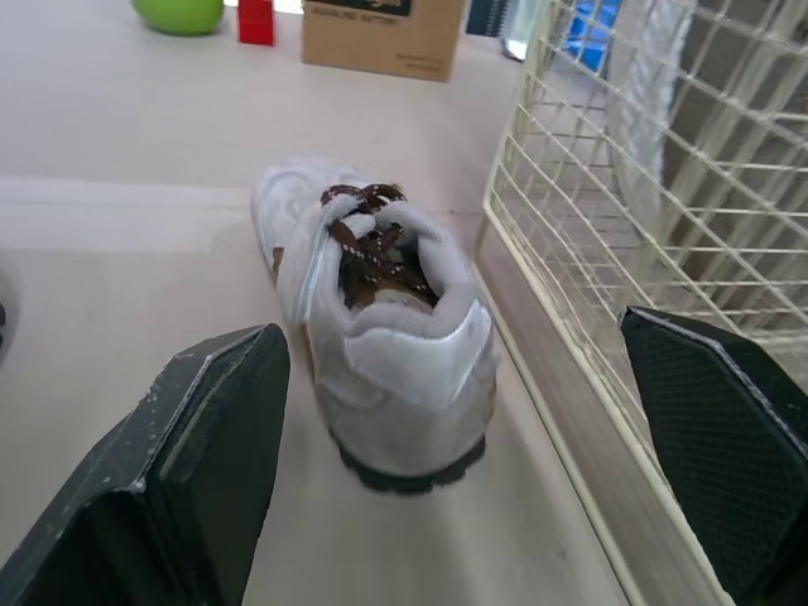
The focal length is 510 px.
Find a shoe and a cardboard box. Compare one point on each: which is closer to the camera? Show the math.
Shoe: pixel (380, 293), depth ≈ 15.5 cm
Cardboard box: pixel (388, 37), depth ≈ 40.7 cm
Depths: 15.5 < 40.7
Answer: shoe
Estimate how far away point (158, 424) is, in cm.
6.1
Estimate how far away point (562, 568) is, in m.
0.13
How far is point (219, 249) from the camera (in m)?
0.21
